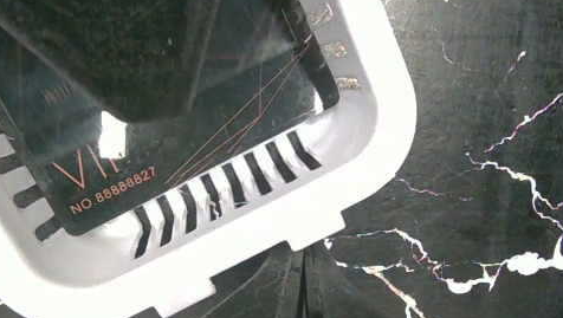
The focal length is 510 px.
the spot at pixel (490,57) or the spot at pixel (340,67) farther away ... the spot at pixel (490,57)
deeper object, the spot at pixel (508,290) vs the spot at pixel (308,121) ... the spot at pixel (508,290)
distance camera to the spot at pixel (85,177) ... 142 mm
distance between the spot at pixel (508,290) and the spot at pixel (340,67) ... 104 mm
